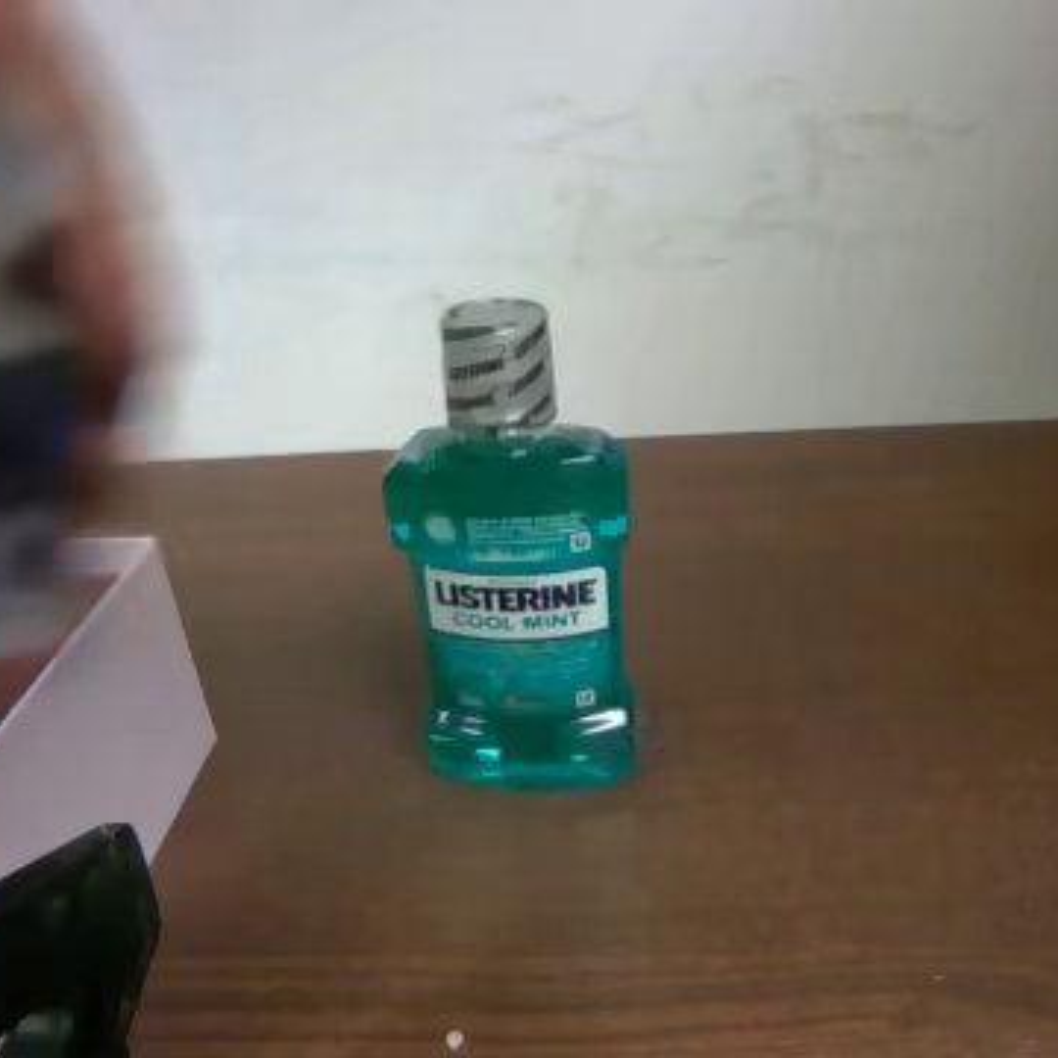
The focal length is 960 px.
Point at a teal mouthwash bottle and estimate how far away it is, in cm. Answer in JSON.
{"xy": [509, 483], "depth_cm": 29.8}
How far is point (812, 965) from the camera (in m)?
0.283
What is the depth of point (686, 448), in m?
0.621
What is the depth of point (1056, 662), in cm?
40.9
